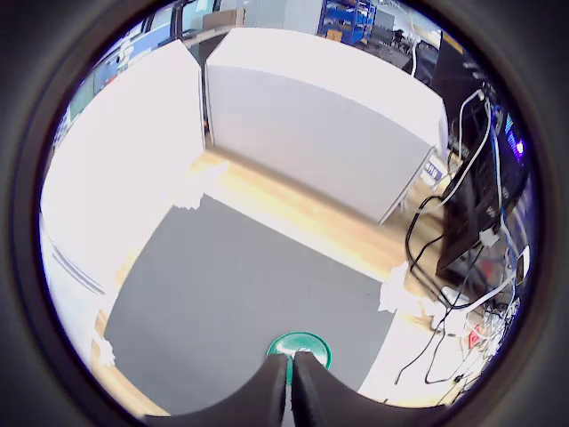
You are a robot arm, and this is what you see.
[request] Looking at this photo, what's the depth of pixel (329, 335)? A rough figure will do.
[reply] 30 cm
[request] Distance of pixel (470, 201) relative to pixel (245, 317)? A rough figure will do.
[reply] 40 cm
[request] Can you estimate how far pixel (202, 302) is from pixel (399, 332)? A rough figure will do.
[reply] 29 cm
[request] Is pixel (188, 165) or pixel (202, 302) the nearer one?
[reply] Pixel (202, 302)
